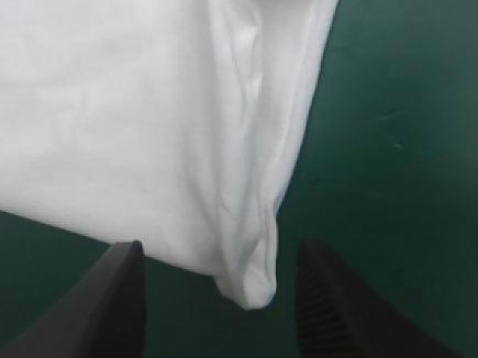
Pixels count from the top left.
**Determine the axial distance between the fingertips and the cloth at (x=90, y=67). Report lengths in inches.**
2.9 in in the pointing direction.

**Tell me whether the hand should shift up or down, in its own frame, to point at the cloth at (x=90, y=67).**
It's up in the gripper's frame.

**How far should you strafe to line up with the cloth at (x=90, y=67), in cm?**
Something like 4.1 cm to the left.

